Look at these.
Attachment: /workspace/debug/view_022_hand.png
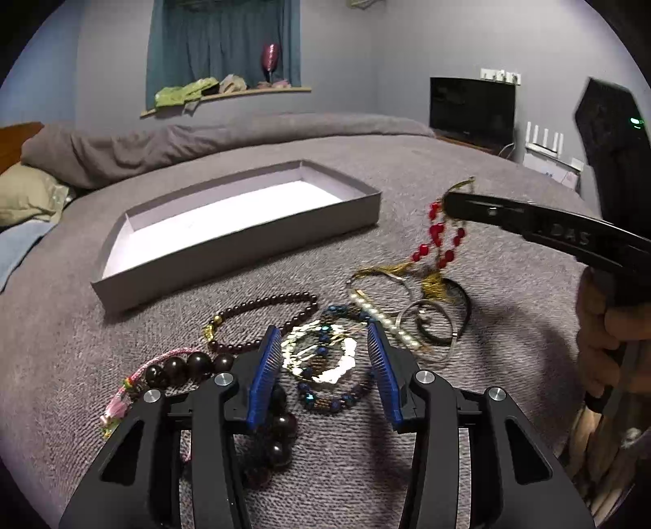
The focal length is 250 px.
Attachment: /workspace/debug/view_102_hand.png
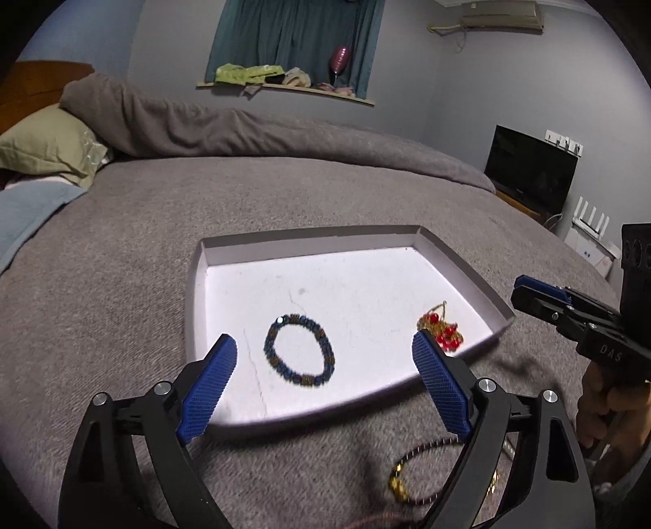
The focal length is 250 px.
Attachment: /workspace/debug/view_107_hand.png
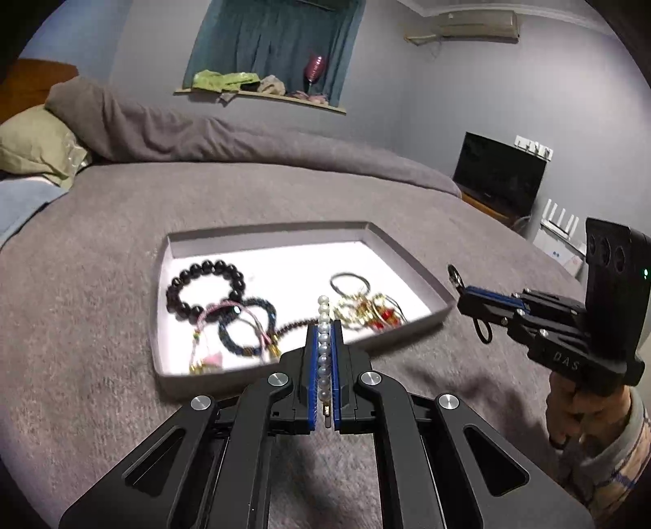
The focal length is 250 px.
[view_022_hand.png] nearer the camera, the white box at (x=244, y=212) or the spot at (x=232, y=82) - The white box at (x=244, y=212)
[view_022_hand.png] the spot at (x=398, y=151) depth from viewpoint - 635 mm
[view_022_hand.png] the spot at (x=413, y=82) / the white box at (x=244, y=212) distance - 2326 mm
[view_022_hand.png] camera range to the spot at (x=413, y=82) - 1712 mm
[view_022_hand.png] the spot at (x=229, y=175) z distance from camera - 332 mm
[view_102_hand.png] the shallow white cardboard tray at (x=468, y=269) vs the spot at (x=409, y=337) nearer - The spot at (x=409, y=337)
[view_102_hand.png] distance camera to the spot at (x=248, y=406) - 144 mm
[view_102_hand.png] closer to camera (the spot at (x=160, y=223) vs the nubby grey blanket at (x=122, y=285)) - The nubby grey blanket at (x=122, y=285)
